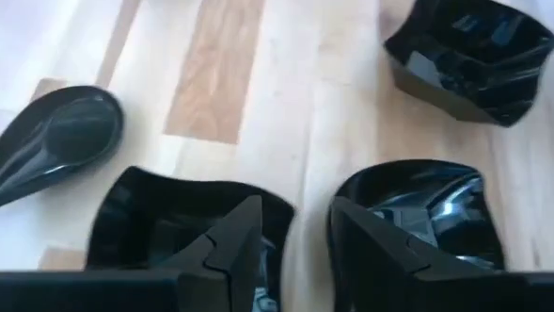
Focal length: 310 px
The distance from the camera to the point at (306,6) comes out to 9.3 inches.
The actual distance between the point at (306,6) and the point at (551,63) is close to 7.4 inches.
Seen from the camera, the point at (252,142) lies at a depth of 7.5 inches.
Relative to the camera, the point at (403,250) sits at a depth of 2.7 inches.
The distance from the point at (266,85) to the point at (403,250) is 6.3 inches.
